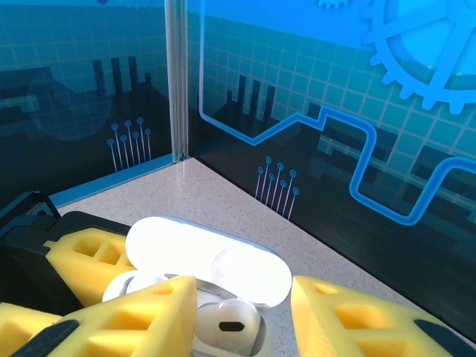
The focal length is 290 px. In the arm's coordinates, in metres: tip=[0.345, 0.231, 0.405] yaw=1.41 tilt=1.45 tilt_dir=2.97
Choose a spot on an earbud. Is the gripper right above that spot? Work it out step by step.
Earbud: at (227, 325)
Going straight down, the gripper lands at: (240, 304)
Gap right in the image ≈ -0.004 m
Gap up in the image ≈ -0.004 m
Image right, in the arm's axes = (cos(yaw), sin(yaw)) = (cos(1.41), sin(1.41)) = (0.160, 0.987)
Image up, in the arm's axes = (-sin(yaw), cos(yaw)) = (-0.987, 0.160)
Move = gap right × image right + gap up × image up = -0.004 × (0.160, 0.987) + (-0.004) × (-0.987, 0.160) = (0.003, -0.005) m
Target = tip + move = (0.345, 0.231) + (0.003, -0.005) = (0.348, 0.226) m
Distance to move = √(0.003² + (-0.005)²) = 0.006 m
Lined up (within 0.02 m)? 0.006 < 0.02, so yes
